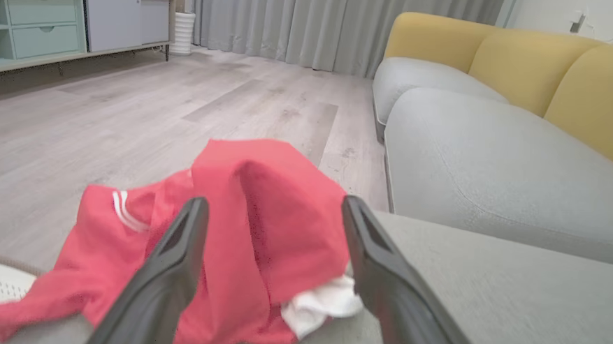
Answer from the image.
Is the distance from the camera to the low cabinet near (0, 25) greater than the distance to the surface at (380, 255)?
Yes
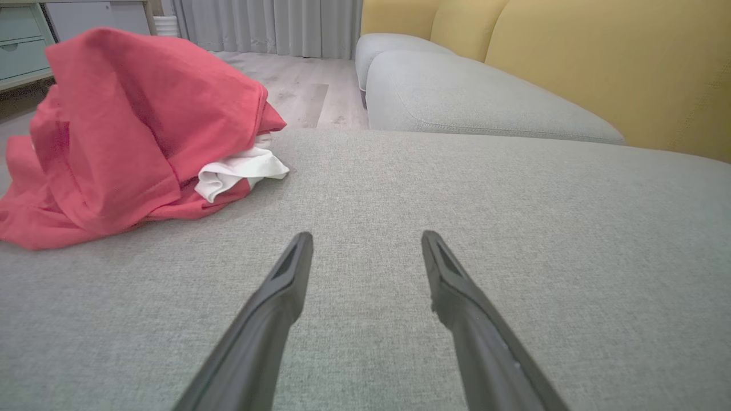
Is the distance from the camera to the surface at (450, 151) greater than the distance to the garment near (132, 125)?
Yes
